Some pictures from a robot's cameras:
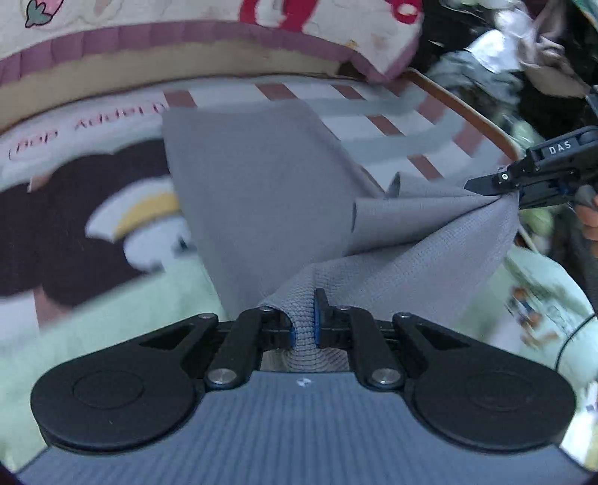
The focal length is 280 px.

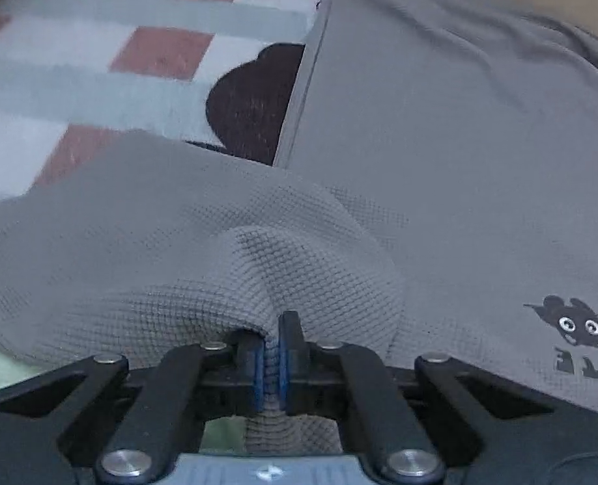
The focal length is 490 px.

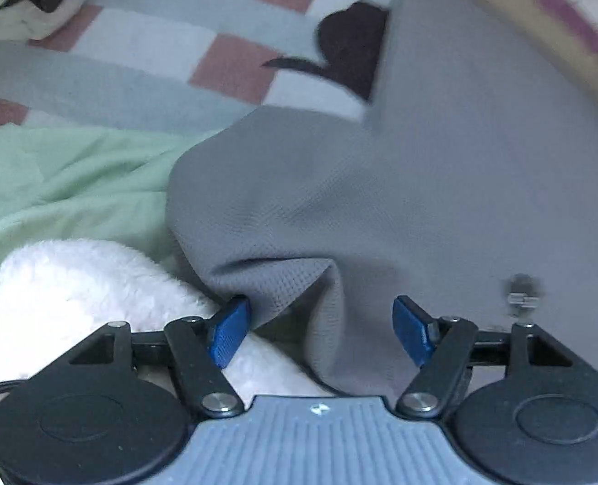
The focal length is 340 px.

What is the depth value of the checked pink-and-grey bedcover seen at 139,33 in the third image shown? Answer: 25.8 cm
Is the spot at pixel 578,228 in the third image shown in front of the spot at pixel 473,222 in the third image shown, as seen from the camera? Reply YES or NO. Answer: NO
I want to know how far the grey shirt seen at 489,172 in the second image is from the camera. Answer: 31.9 cm
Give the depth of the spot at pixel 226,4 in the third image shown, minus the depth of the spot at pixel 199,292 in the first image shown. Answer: 6.9 cm
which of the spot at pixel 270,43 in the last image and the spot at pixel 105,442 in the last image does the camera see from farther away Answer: the spot at pixel 270,43 in the last image
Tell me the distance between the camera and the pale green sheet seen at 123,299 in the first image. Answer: 19.3 cm
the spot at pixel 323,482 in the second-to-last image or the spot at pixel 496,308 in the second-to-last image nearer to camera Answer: the spot at pixel 323,482 in the second-to-last image
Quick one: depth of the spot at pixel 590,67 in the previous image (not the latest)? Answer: 42.7 cm
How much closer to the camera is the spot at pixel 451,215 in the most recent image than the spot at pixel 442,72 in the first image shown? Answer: 27.3 cm
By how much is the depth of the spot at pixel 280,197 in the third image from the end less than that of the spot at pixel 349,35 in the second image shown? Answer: 7.5 cm
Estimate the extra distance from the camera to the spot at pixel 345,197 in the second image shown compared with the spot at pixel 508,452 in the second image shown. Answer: 21.5 cm
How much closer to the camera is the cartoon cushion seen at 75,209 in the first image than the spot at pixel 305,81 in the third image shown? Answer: 6.9 cm
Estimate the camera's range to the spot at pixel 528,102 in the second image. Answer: 38.4 cm
